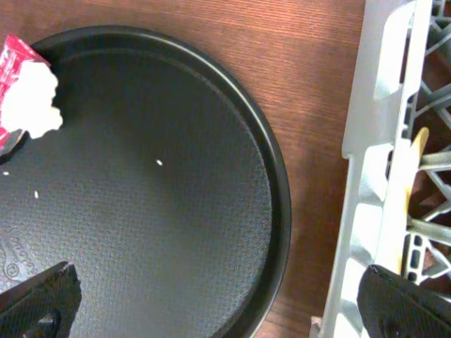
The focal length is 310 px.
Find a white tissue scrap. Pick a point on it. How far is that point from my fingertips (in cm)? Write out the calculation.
Where the fingertips would meet: at (218, 280), depth ~ 9.5 cm
White tissue scrap: at (30, 114), depth ~ 28.9 cm
Forward = object depth - fingertip depth = 28.9 - 9.5 = 19.4 cm
Right of the fingertips ~ -18.0 cm
Down from the fingertips ~ -8.7 cm
Straight-line distance = sqrt(forward**2 + right**2 + down**2) = sqrt(19.4**2 + (-18.0)**2 + (-8.7)**2) = 27.9 cm
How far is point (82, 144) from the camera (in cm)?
31.4
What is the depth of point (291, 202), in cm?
28.3
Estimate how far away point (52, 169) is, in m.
0.317
